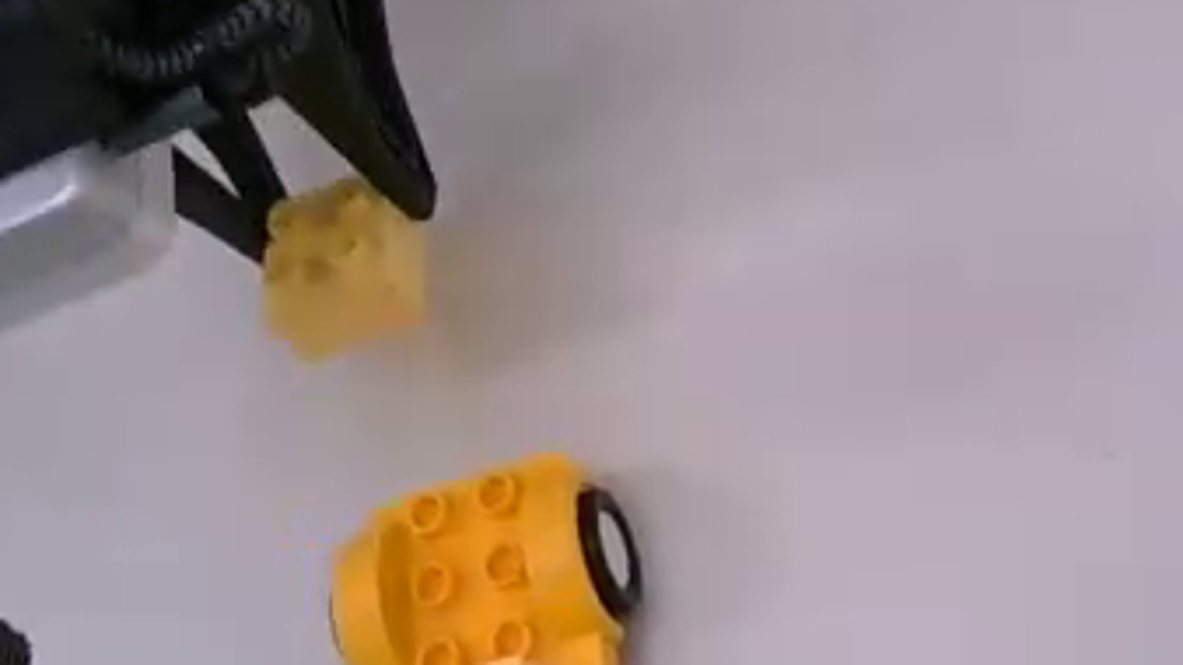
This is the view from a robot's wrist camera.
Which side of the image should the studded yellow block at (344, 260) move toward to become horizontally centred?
right

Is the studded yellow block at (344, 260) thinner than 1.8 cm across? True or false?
false

